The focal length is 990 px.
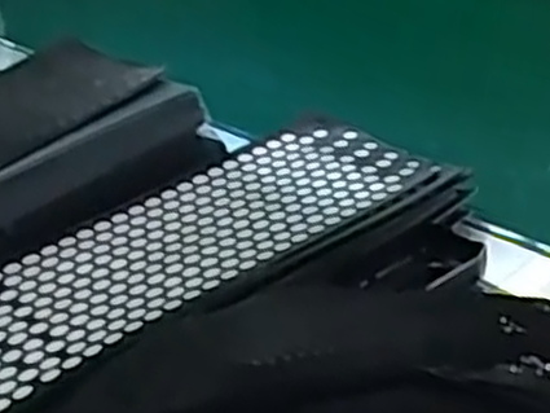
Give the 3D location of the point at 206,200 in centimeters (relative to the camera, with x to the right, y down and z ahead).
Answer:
(-4.1, -0.4, 59.7)

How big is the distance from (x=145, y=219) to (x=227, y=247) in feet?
0.216

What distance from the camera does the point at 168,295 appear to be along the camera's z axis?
51.9 centimetres

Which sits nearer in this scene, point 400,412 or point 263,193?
point 400,412

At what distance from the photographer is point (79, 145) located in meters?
0.597

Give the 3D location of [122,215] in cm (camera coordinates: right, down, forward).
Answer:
(-9.1, 0.5, 59.3)

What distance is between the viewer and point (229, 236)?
0.558 m

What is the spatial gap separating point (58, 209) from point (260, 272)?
0.150 metres

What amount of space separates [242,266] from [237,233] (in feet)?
0.110

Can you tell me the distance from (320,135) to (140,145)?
4.60 inches

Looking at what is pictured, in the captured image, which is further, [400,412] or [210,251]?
[210,251]

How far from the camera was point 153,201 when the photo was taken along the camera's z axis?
0.601 metres

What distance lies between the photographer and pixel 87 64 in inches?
26.86

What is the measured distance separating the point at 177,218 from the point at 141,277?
0.186 ft

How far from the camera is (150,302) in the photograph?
0.517 meters

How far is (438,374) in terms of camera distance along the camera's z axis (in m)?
0.385

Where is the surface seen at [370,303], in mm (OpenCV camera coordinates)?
(42, 43, 436)

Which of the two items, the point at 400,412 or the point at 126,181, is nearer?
the point at 400,412

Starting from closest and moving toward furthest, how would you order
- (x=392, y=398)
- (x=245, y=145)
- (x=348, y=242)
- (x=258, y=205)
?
(x=392, y=398) → (x=348, y=242) → (x=258, y=205) → (x=245, y=145)

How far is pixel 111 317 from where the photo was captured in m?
0.511

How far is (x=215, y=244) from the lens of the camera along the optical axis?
554 mm

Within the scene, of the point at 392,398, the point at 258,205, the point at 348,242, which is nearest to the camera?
the point at 392,398

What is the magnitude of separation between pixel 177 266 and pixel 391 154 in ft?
0.527
